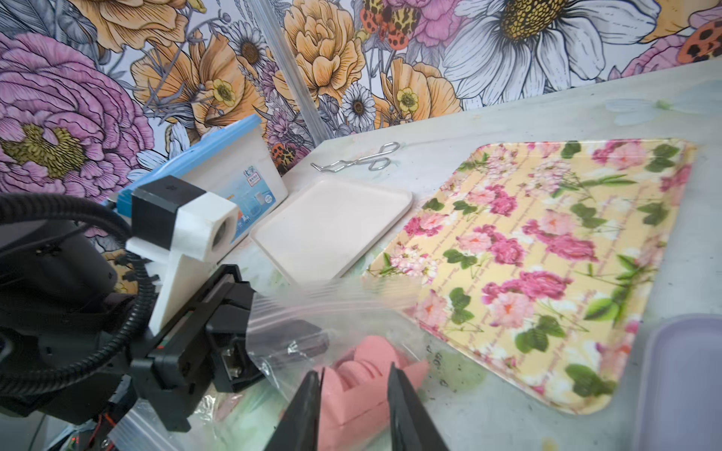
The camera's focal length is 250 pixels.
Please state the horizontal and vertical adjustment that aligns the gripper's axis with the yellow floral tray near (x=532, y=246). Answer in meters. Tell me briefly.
Go 0.171 m to the right and 0.031 m down.

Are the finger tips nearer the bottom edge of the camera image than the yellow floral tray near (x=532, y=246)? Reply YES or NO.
YES.

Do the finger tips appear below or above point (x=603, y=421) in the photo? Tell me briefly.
In the photo, the finger tips are above point (x=603, y=421).

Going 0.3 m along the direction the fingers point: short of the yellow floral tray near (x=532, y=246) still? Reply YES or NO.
NO

